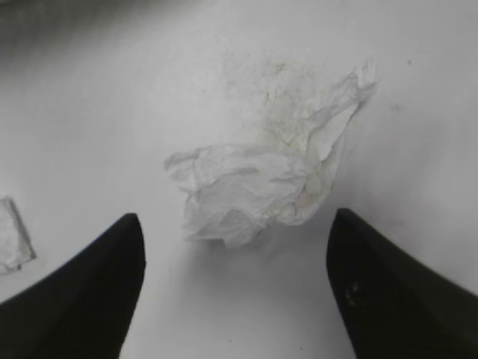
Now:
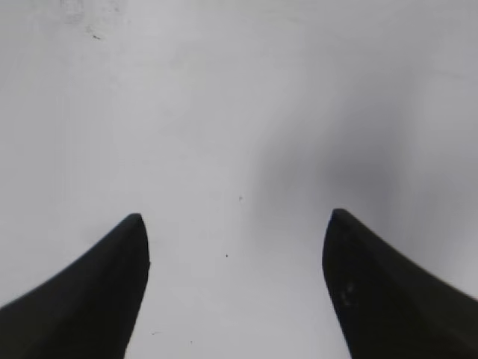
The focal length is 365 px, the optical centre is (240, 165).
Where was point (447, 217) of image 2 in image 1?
out of view
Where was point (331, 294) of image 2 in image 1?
on the gripper
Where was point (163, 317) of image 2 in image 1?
out of view
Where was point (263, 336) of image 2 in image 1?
out of view
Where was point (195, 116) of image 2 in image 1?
hidden
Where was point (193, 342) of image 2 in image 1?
out of view
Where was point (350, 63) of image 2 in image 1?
out of view
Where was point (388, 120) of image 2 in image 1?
out of view
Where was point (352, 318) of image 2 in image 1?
on the gripper
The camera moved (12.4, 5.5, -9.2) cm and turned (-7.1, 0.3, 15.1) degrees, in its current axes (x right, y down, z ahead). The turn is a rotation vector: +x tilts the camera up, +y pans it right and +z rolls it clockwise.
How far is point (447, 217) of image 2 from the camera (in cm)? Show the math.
In image 1: out of view, so can't triangulate
Depth by eye ≈ 30.9 cm
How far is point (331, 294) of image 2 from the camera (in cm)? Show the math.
In image 1: it moves with the camera, so can't triangulate
Depth by eye ≈ 11.3 cm
